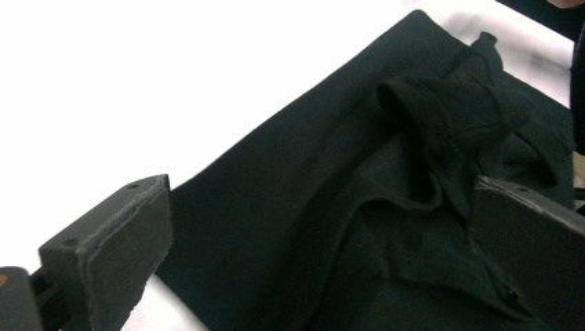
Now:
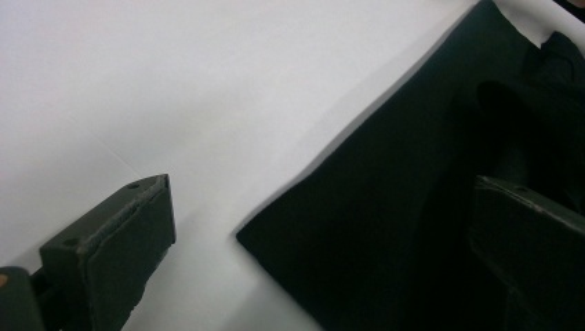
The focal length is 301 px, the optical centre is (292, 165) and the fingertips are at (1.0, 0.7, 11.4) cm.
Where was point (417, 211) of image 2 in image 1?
[302, 203]
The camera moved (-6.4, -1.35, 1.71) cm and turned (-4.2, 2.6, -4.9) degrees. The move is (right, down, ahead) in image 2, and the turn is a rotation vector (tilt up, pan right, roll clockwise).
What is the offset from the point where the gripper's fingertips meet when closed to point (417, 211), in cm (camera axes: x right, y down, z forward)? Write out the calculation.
Match in image 1: (302, 203)
Lens distortion: small
With the camera's turn undone = (302, 203) rotated by (4.2, -2.6, 4.9) degrees = (286, 181)
Disparity in x = 286 - 417 = -131 px
Pixels from centre = 286 - 292 = -6 px
Depth = (focal length × move right - pixels from centre × move ahead) / disparity = (301 × (-6.4) - (-6) × 1.71) / (-131) = (-1926.4 - (-10.26)) / (-131) = -1916.14 / (-131) = 14.6 cm
Right of the camera = (x - centre x) × depth / focal length = (417 - 292) × 14.6 / 301 = 6.1 cm
Down from the camera = (y - centre y) × depth / focal length = (211 - 165) × 14.6 / 301 = 2.2 cm
From the fingertips = (right, down, depth) - fingertips = (6.1, 2.2, 14.6) - (1.0, 0.7, 11.4) = (5.1, 1.5, 3.2) cm
Is that point where the fingertips would close? no
